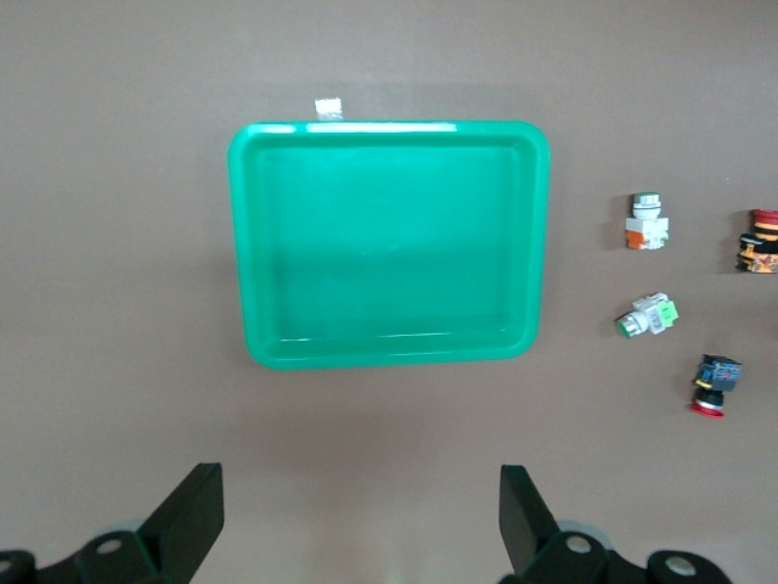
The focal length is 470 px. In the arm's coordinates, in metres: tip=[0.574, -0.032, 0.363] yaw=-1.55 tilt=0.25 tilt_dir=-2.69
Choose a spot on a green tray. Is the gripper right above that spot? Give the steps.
Green tray: pixel (390, 236)
Going straight down, the gripper lands at: (346, 249)
Gap right in the picture ≈ 0.049 m
Gap up in the picture ≈ 0.013 m
Picture right, in the arm's axes = (cos(yaw), sin(yaw)) = (cos(-1.55), sin(-1.55)) = (0.021, -1.000)
Picture up, in the arm's axes = (-sin(yaw), cos(yaw)) = (1.000, 0.021)
Move = gap right × picture right + gap up × picture up = 0.049 × (0.021, -1.000) + 0.013 × (1.000, 0.021) = (0.014, -0.049) m
Target = tip + move = (0.574, -0.032) + (0.014, -0.049) = (0.588, -0.081) m
Distance to move = √(0.014² + (-0.049)²) = 0.051 m
Lined up (within 0.02 m)? 0.051 ≥ 0.02, so no
